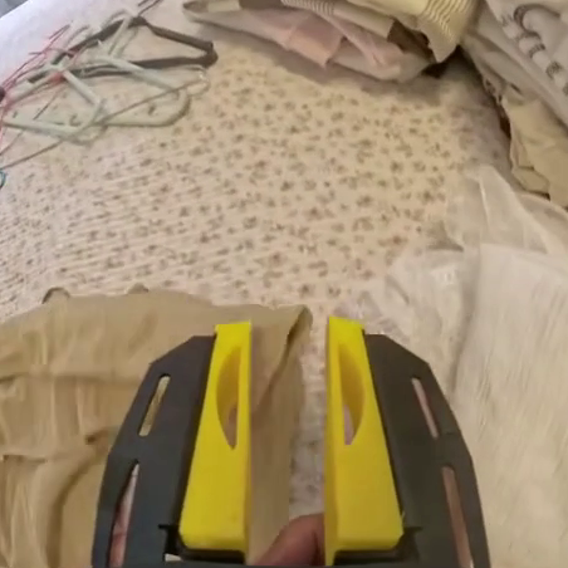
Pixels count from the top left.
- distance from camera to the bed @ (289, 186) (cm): 36.5
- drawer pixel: Not in the image.
